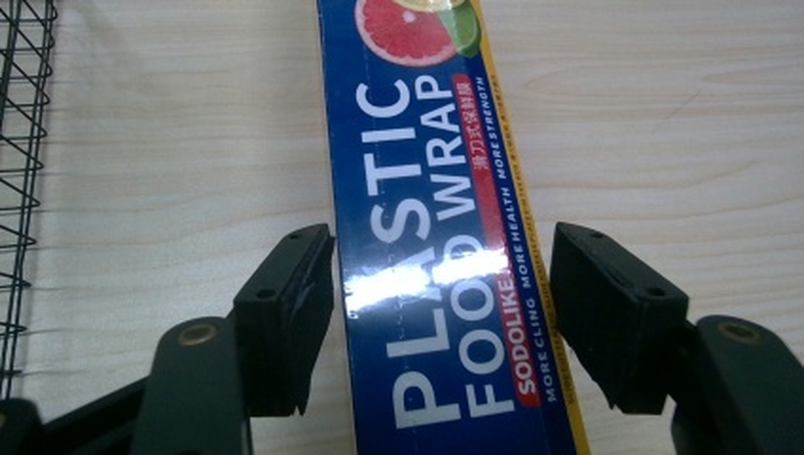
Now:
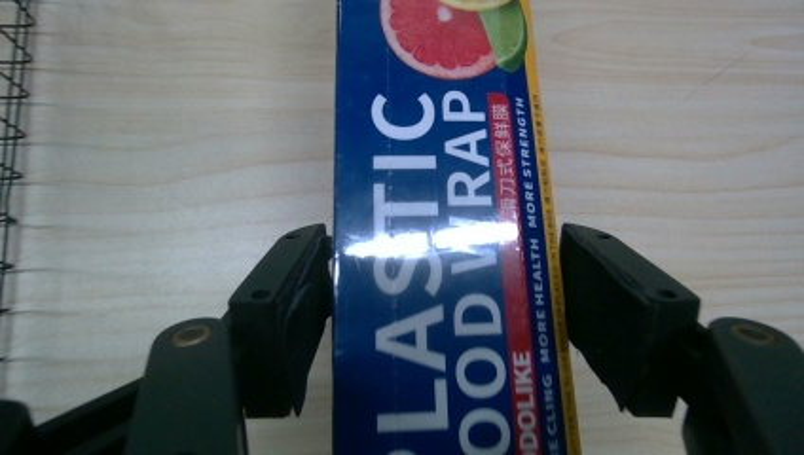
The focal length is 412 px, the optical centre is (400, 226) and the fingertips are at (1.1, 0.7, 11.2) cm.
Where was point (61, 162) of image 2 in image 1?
[72, 226]
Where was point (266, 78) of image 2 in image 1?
[262, 137]
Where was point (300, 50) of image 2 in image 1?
[292, 110]
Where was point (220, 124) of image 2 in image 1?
[221, 181]
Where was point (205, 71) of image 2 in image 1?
[206, 134]
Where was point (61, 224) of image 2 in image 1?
[72, 285]
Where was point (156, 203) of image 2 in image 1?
[162, 260]
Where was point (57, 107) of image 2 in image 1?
[69, 175]
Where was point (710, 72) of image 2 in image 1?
[670, 108]
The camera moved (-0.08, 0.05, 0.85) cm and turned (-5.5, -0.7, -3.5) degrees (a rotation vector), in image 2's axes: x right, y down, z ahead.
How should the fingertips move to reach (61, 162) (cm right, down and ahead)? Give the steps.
In image 1: (72, 226)
Lens distortion: small
With the camera's turn undone = (72, 226) rotated by (5.5, 0.7, 3.5) degrees = (80, 167)
Disparity in x = 80 − 61 = 19 px
Pixels from centre = 80 − 400 = -320 px
Depth = (focal length × move right − pixels from centre × move ahead) ÷ disparity = (412 × (-0.08) − (-320) × 0.85) ÷ 19 = (-32.96 − (-272)) ÷ 19 = 239.04 ÷ 19 = 12.6 cm
Right of the camera = (x − centre x) × depth ÷ focal length = (61 − 400) × 12.6 ÷ 412 = -10.4 cm
Down from the camera = (y − centre y) × depth ÷ focal length = (162 − 226) × 12.6 ÷ 412 = -2.0 cm
Offset = (right, down, depth) − fingertips = (-10.4, -2.0, 12.6) − (1.1, 0.7, 11.2) = (-11.5, -2.7, 1.4) cm
Would the fingertips close on that exact spot? no
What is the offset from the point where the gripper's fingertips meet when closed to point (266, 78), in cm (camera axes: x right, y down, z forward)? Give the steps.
In image 1: (262, 137)
Lens distortion: small
With the camera's turn undone = (262, 137) rotated by (5.5, 0.7, 3.5) degrees = (271, 87)
Disparity in y = 87 − 78 = 9 px, too small to triangulate
Depth by eye ≈ 14.6 cm
Right of the camera = (x − centre x) × depth ÷ focal length = (266 − 400) × 14.6 ÷ 412 = -4.7 cm
Down from the camera = (y − centre y) × depth ÷ focal length = (78 − 226) × 14.6 ÷ 412 = -5.2 cm
Offset = (right, down, depth) − fingertips = (-4.7, -5.2, 14.6) − (1.1, 0.7, 11.2) = (-5.8, -5.9, 3.4) cm
Would the fingertips close on that exact spot? no
